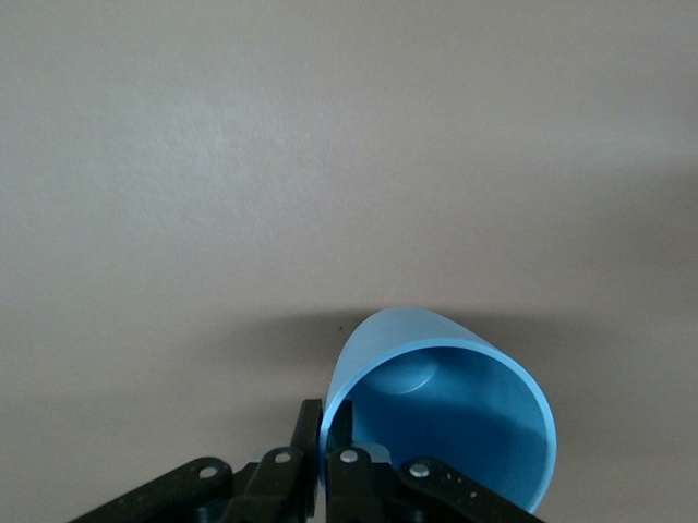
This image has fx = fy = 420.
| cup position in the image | (x=447, y=409) |
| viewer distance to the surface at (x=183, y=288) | 8.9 in |
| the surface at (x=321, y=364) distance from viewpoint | 9.3 in |
